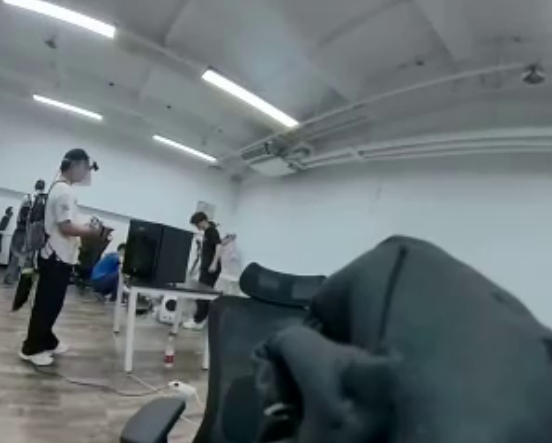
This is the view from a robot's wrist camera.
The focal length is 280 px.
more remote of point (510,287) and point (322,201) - Point (322,201).
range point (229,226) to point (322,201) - 2.81 m.
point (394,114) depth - 3.72 m.
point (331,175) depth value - 4.69 m.
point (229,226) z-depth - 6.74 m.
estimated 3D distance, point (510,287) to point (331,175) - 3.24 m.
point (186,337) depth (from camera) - 3.28 m.
